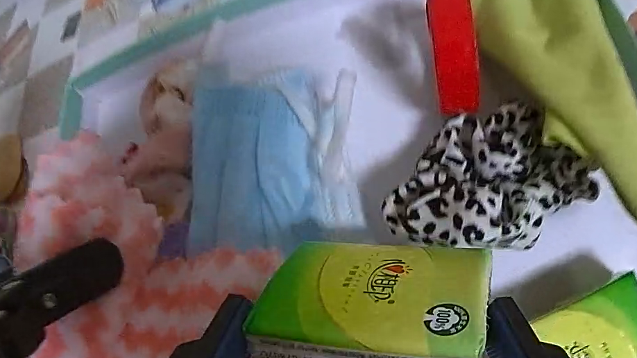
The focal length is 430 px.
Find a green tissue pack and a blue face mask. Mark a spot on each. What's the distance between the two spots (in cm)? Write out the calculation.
Green tissue pack: pixel (370, 318), depth ≈ 10.1 cm
Blue face mask: pixel (270, 180), depth ≈ 15.8 cm
Difference across the image ≈ 5.1 cm
Depth difference = 15.8 − 10.1 = 5.7 cm
Total distance = √(difference across the image² + depth difference²) = √(5.1² + 5.7²) = 7.6 cm
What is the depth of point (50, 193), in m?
0.125
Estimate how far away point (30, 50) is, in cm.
27.2
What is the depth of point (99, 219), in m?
0.134
